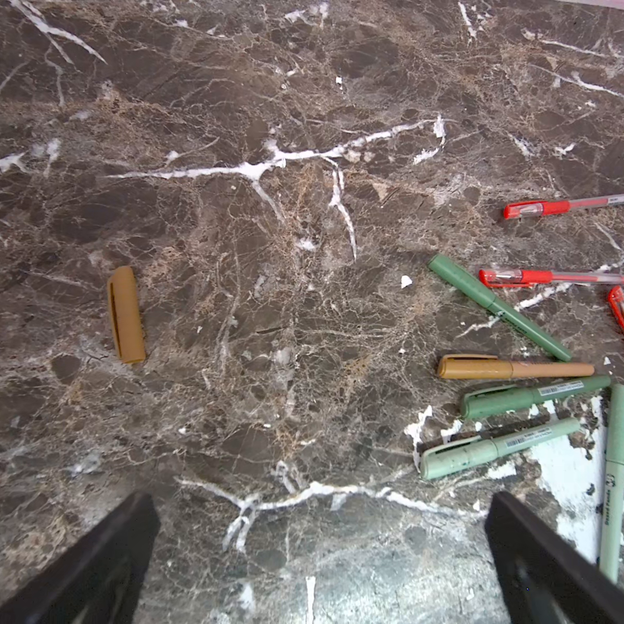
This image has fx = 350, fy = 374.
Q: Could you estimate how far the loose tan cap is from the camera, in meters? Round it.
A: 0.22 m
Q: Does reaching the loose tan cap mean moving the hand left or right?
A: left
